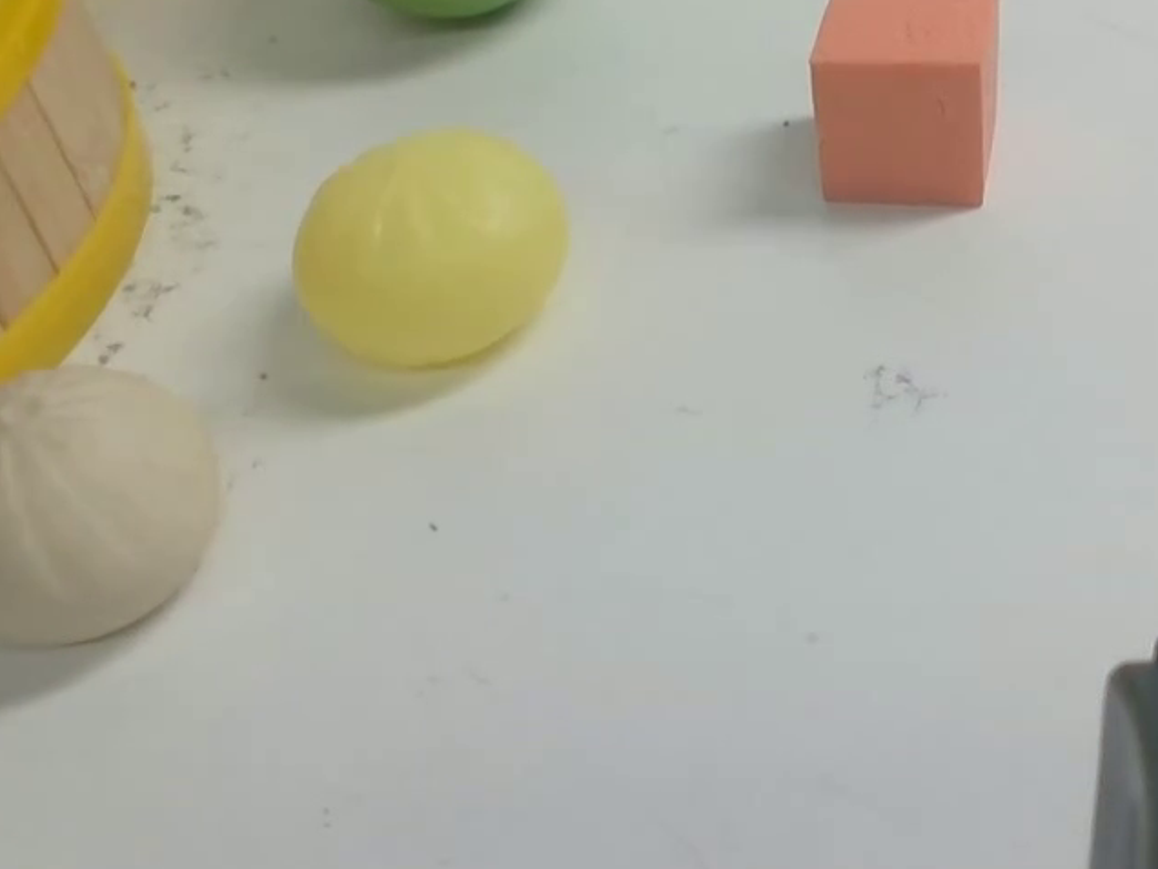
Suppose the frame were flipped horizontally; would the yellow bun located at (436,224) then be leftward of the orange cube located at (905,51)? No
If the left half of the photo were blacked out, could you still see the orange cube located at (905,51)? Yes
